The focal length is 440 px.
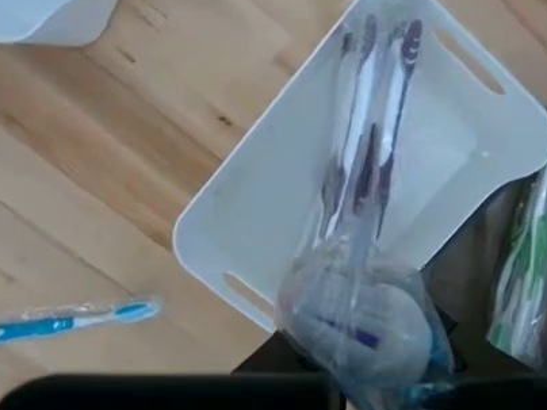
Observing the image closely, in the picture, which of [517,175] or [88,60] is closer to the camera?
[517,175]

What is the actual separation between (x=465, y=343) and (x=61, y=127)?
12.54 inches

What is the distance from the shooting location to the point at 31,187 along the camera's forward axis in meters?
0.33

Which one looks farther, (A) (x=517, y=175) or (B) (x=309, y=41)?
(B) (x=309, y=41)

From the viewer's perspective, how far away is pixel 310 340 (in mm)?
68

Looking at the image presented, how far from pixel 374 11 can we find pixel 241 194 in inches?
6.10

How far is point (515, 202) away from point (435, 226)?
86mm

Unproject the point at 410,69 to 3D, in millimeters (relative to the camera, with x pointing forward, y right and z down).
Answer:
(234, 75, -74)

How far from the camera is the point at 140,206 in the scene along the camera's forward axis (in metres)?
0.33

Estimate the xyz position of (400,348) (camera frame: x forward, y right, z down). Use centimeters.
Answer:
(7.0, 2.1, 2.4)

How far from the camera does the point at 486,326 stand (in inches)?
13.14

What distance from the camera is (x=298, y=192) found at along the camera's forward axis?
0.32 m

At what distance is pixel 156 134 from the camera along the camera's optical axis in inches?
12.57

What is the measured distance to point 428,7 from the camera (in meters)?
0.22

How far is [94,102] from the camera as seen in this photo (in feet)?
1.04

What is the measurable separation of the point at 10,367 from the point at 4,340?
0.02 meters

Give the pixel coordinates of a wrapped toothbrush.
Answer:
(360, 320)

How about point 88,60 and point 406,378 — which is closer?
point 406,378
